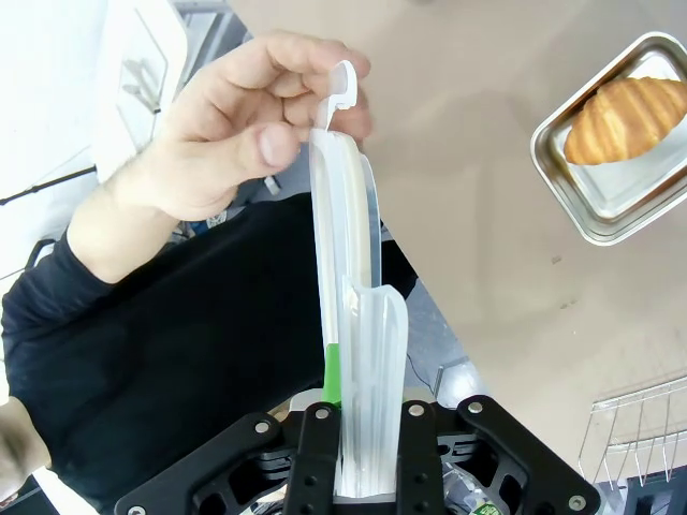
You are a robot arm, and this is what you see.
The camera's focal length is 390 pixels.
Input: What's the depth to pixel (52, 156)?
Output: approx. 62.5 inches
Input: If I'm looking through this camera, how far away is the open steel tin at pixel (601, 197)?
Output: approx. 12.9 inches
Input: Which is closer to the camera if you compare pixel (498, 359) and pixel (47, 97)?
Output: pixel (498, 359)
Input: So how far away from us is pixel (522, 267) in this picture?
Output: approx. 16.6 inches
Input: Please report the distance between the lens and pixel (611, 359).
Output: approx. 14.8 inches
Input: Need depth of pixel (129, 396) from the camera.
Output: approx. 16.8 inches
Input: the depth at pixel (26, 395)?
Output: approx. 14.4 inches
